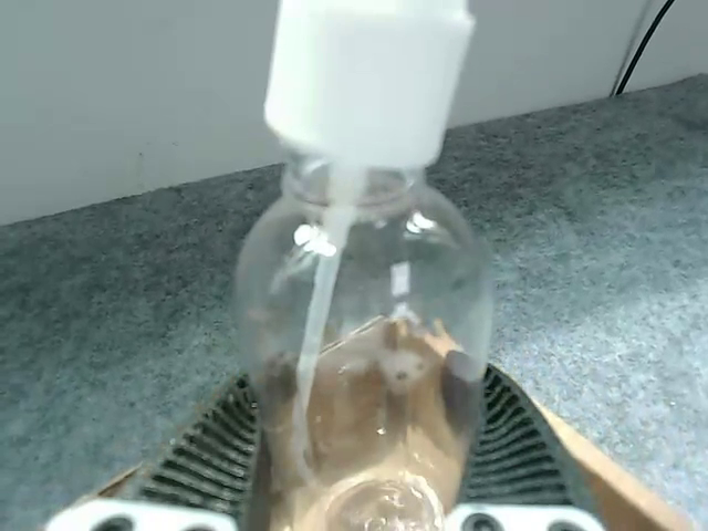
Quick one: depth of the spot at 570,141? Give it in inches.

12.1 inches

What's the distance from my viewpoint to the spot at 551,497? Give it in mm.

79 millimeters

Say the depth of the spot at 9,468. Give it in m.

0.167 meters

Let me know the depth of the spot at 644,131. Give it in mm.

314 millimeters

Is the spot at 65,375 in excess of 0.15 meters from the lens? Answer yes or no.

yes

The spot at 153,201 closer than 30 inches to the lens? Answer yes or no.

yes

